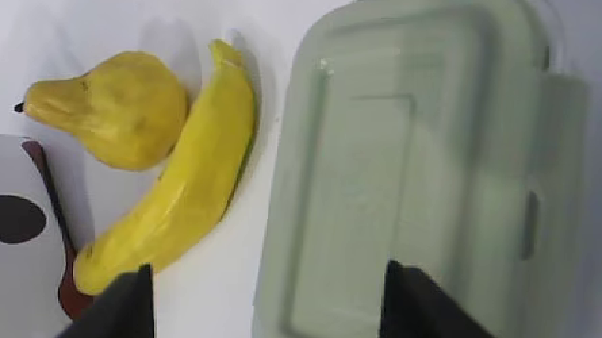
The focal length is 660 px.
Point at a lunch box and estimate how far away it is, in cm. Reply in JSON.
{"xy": [415, 212], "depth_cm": 19.7}
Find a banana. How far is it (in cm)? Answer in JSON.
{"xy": [180, 187], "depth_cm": 34.5}
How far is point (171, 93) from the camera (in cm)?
39.1
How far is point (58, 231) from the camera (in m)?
0.496
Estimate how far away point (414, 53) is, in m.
0.207
